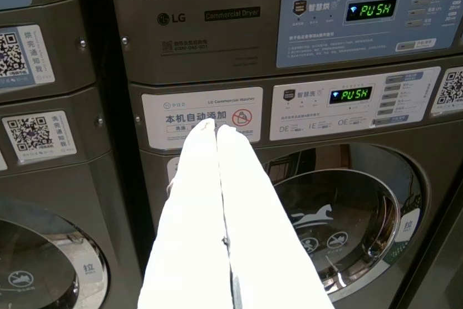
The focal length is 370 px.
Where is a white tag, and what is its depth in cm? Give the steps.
Location: (175, 111)
Edges: (145, 122), (260, 114)
Span in the image = sqrt((260 - 145)^2 + (122 - 114)^2) = 115 px
Real span: about 18.9 cm
Distance from the camera = focal length * real span / span in the image = 370 * 18.9 / 115 = 60.8 cm
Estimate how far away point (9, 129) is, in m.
0.58
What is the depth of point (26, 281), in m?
0.82
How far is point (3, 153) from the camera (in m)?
0.60
